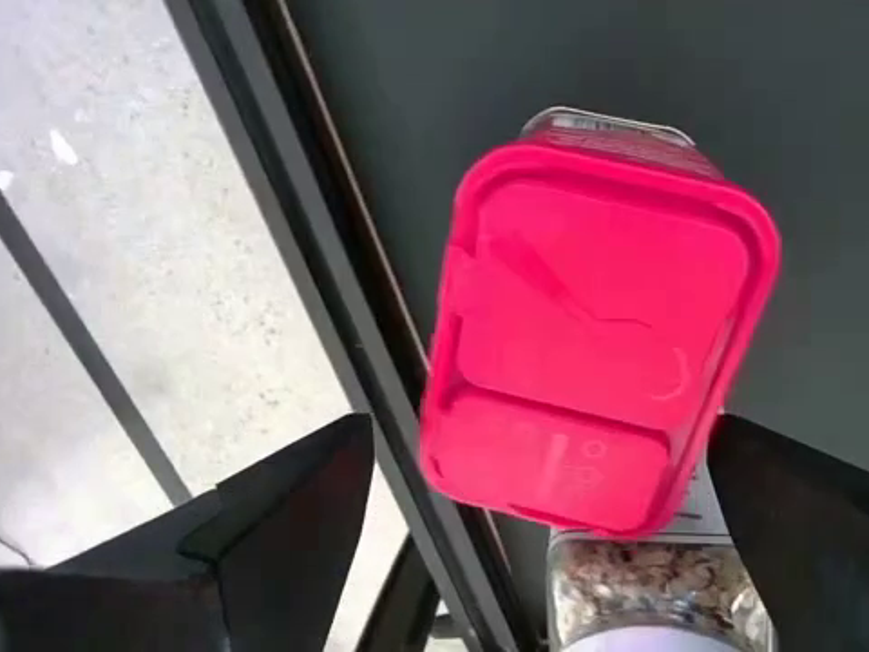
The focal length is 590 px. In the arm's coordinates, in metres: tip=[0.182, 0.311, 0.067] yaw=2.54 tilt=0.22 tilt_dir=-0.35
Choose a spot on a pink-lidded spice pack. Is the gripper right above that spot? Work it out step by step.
Pink-lidded spice pack: pixel (592, 345)
Going straight down, the gripper lands at: (551, 434)
Offset right in the picture ≈ 0.008 m
Offset up in the picture ≈ 0.026 m
Picture right, in the arm's axes = (cos(yaw), sin(yaw)) = (cos(2.54), sin(2.54)) = (-0.824, 0.566)
Picture up, in the arm's axes = (-sin(yaw), cos(yaw)) = (-0.566, -0.824)
Move = offset right * picture right + offset up * picture up = 0.008 * (-0.824, 0.566) + 0.026 * (-0.566, -0.824) = (-0.021, -0.017) m
Target = tip + move = (0.182, 0.311) + (-0.021, -0.017) = (0.161, 0.294) m
Length of the move = sqrt((-0.021)^2 + (-0.017)^2) = 0.027 m
Lined up (within 0.02 m)? 0.027 >= 0.02, so no
